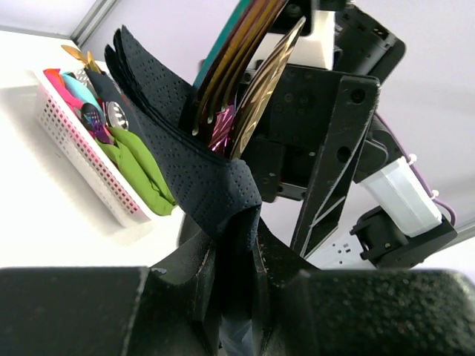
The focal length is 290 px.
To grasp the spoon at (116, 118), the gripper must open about 37 millimeters.
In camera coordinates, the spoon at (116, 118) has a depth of 542 millimeters.
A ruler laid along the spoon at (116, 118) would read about 57 millimeters.
